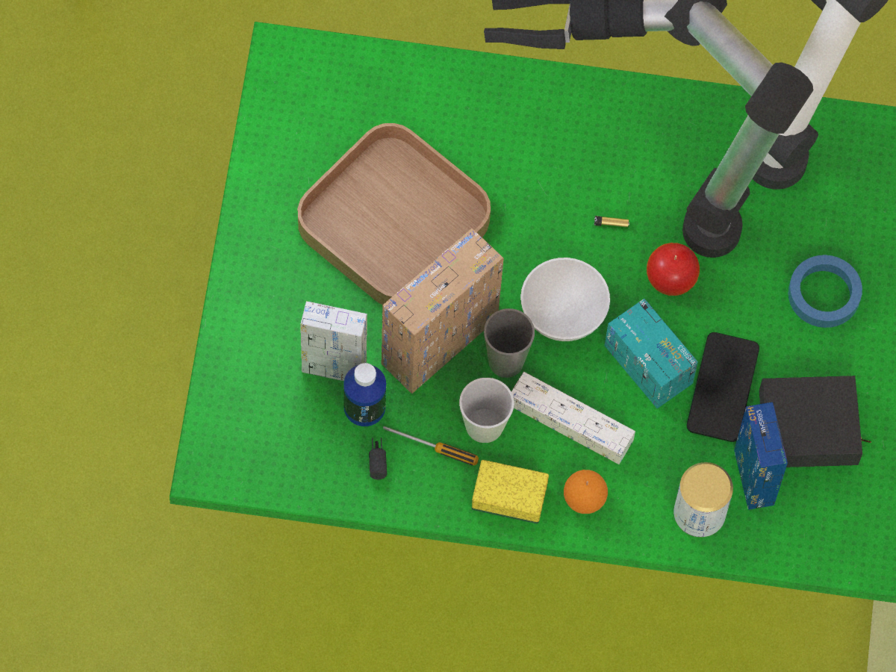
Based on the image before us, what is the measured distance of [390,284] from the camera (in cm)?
512.5

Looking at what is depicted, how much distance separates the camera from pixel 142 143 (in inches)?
242.97

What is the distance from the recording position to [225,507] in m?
4.997

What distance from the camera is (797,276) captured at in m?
5.124

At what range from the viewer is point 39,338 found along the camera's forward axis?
6019mm

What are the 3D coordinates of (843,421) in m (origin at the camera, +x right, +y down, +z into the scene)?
(0.563, 0.122, 5.011)

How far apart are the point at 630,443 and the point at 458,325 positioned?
0.987 feet

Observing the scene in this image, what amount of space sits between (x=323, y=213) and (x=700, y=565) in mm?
764

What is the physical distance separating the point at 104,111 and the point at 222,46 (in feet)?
0.798

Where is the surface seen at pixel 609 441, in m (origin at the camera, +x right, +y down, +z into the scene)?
(0.230, 0.150, 5.000)

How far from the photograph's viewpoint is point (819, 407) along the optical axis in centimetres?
501.9

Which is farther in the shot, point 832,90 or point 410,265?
point 832,90

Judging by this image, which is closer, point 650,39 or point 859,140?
point 859,140

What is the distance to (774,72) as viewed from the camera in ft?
15.442

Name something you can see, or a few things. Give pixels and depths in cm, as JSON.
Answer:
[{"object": "sponge", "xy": [510, 491], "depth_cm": 496.2}]

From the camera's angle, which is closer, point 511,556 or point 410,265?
point 410,265

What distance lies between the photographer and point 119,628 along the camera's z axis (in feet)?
19.082

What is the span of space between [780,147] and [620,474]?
0.534m
